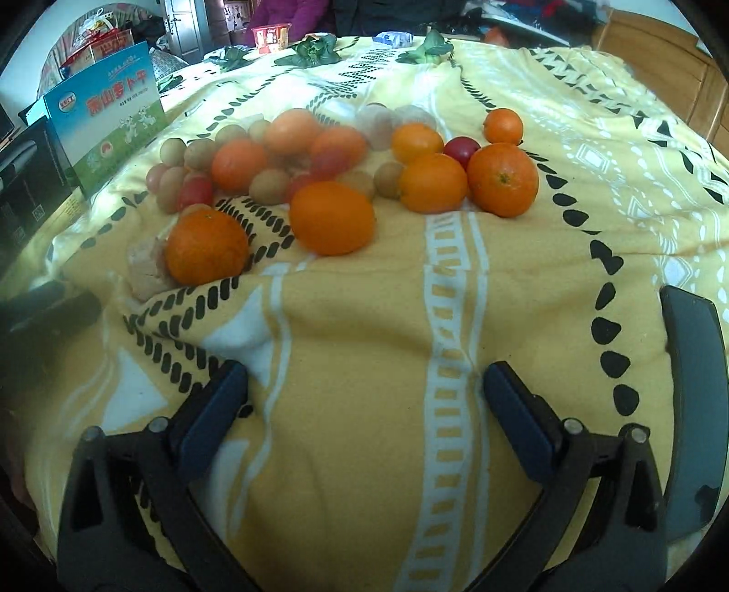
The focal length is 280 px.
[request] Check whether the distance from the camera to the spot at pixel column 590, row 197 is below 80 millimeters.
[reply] no
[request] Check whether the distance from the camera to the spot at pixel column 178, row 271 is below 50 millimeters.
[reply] no
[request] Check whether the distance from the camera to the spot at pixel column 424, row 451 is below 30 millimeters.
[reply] no
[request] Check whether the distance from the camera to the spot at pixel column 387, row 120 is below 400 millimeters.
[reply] yes
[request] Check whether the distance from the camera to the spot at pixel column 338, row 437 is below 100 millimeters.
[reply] yes
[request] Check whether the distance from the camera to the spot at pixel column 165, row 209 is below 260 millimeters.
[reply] yes
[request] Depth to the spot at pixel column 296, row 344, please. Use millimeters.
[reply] approximately 98 millimeters
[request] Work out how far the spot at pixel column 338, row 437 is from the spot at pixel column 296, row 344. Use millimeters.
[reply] approximately 37 millimeters
